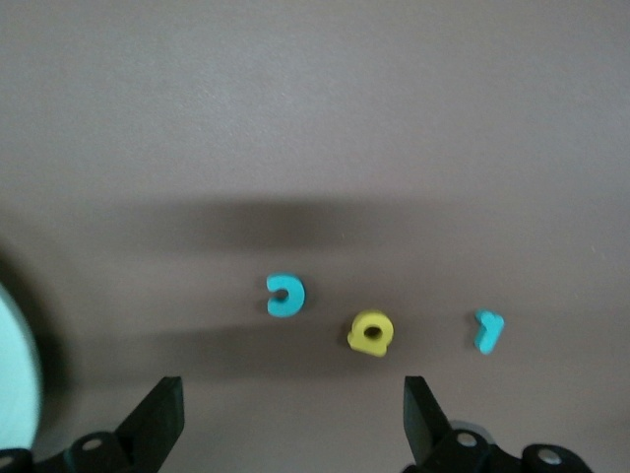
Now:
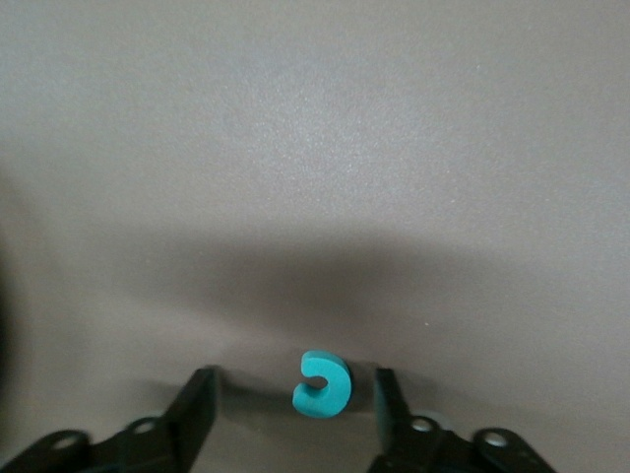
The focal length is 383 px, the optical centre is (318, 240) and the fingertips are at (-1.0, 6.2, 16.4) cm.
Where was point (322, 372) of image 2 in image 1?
[282, 286]
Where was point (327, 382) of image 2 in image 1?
[287, 292]
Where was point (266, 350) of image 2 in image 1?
[241, 277]
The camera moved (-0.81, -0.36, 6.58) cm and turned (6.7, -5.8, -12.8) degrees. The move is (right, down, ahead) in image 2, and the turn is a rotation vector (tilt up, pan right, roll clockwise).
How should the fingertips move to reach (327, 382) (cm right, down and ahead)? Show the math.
Match in image 1: (287, 292)
Lens distortion: small
Corrected for the turn = (287, 292) rotated by (-6.7, 5.8, 12.8) degrees = (309, 334)
Disparity in y = 334 - 382 = -48 px
Pixels from centre = 334 - 240 = 94 px
Depth = (focal length * move down - pixels from centre * move ahead) / disparity = (383 * (-0.36) - 94 * 6.58) / (-48) = (-137.88 - 618.52) / (-48) = -756.4 / (-48) = 15.8 cm
Right of the camera = (x - centre x) * depth / focal length = (327 - 318) * 15.8 / 383 = 0.4 cm
Down from the camera = (y - centre y) * depth / focal length = (382 - 240) * 15.8 / 383 = 5.9 cm
From the fingertips = (right, down, depth) - fingertips = (0.4, 5.9, 15.8) - (-1.0, 6.2, 16.4) = (1.4, -0.3, -0.6) cm
Would the fingertips close on that exact spot? yes
